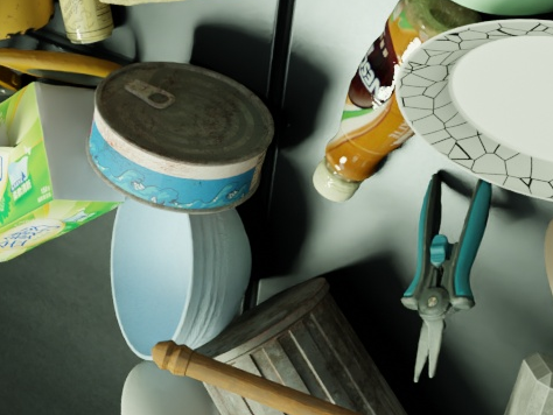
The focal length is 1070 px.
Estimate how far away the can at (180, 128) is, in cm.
77.1
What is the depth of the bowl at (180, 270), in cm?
83.6
